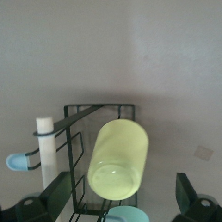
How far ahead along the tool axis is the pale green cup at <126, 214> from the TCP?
4 inches
